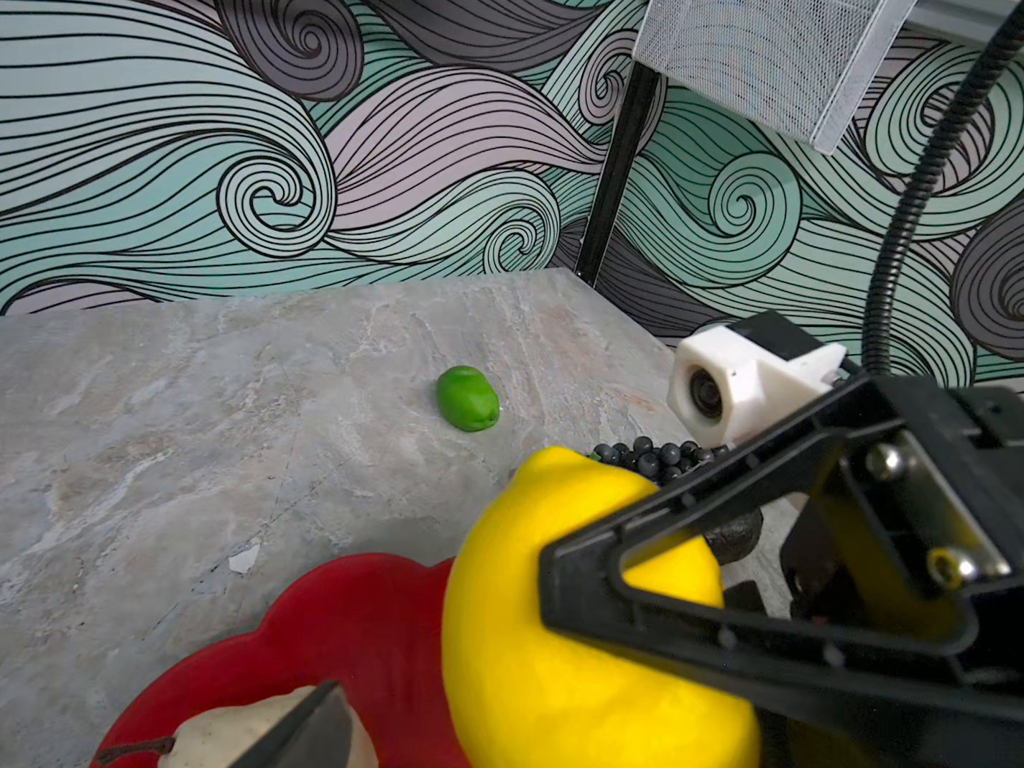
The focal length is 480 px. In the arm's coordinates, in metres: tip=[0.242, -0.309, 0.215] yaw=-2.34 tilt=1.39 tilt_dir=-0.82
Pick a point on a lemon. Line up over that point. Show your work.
Lemon: at (584, 672)
Spot straight below the gripper: (565, 702)
Offset right in the picture ≈ -0.001 m
Offset up in the picture ≈ -0.001 m
Picture right, in the arm's axes = (cos(yaw), sin(yaw)) = (cos(-2.34), sin(-2.34)) = (-0.696, -0.718)
Picture up, in the arm's axes = (-sin(yaw), cos(yaw)) = (0.718, -0.696)
Move = offset right * picture right + offset up * picture up = -0.001 * (-0.696, -0.718) + (-0.001) * (0.718, -0.696) = (0.000, 0.001) m
Goal = tip + move = (0.242, -0.309) + (0.000, 0.001) = (0.242, -0.308) m
Length of the move = sqrt(0.000^2 + 0.001^2) = 0.001 m
Lined up to begin with (within 0.02 m)? 0.001 < 0.02, so yes
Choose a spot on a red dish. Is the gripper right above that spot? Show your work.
Red dish: at (352, 620)
Spot straight below the gripper: (565, 702)
Offset right in the picture ≈ -0.073 m
Offset up in the picture ≈ 0.110 m
Picture right, in the arm's axes = (cos(yaw), sin(yaw)) = (cos(-2.34), sin(-2.34)) = (-0.696, -0.718)
Picture up, in the arm's axes = (-sin(yaw), cos(yaw)) = (0.718, -0.696)
Move = offset right * picture right + offset up * picture up = -0.073 * (-0.696, -0.718) + 0.110 * (0.718, -0.696) = (0.130, -0.024) m
Goal = tip + move = (0.242, -0.309) + (0.130, -0.024) = (0.372, -0.333) m
Length of the move = sqrt(0.130^2 + (-0.024)^2) = 0.132 m
Lined up (within 0.02 m)? 0.132 >= 0.02, so no
